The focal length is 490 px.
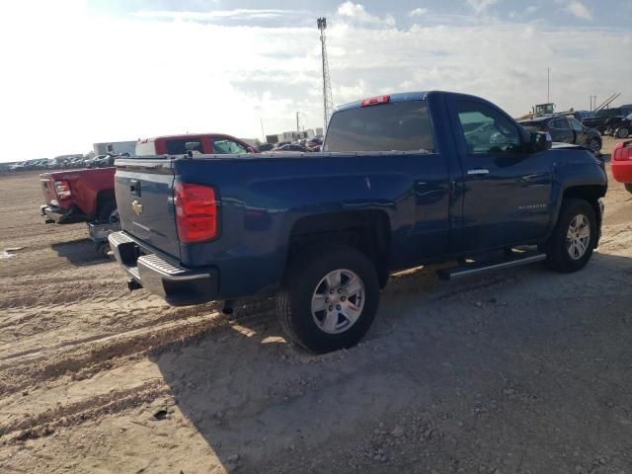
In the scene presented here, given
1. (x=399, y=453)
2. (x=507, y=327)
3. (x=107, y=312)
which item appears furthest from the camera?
(x=107, y=312)

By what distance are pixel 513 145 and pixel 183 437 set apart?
411 centimetres

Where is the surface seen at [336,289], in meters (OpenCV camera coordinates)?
(0.16, 0.42, 3.88)

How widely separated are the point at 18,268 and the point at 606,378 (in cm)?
794

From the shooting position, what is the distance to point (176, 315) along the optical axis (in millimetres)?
4914

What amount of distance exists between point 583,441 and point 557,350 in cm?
121

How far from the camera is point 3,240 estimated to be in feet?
34.2

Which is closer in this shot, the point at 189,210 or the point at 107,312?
the point at 189,210

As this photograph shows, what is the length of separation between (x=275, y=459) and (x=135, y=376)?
1547mm

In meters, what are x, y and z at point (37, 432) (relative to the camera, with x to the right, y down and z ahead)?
(-1.79, 1.25, 3.11)

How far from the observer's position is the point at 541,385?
3348mm

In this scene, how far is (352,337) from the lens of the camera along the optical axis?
3.98 m

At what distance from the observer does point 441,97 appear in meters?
4.57

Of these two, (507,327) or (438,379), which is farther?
(507,327)

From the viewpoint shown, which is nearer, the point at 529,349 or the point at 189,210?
the point at 189,210

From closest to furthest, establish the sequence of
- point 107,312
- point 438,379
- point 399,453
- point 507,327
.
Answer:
1. point 399,453
2. point 438,379
3. point 507,327
4. point 107,312

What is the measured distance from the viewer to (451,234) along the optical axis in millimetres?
4469

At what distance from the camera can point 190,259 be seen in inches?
128

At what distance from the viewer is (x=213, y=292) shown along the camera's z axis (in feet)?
10.9

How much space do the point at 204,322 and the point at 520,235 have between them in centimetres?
335

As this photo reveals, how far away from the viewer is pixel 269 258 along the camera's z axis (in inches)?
136

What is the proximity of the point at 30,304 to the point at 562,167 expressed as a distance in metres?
6.23

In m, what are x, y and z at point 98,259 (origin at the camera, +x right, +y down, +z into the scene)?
(-3.56, 0.36, 7.94)
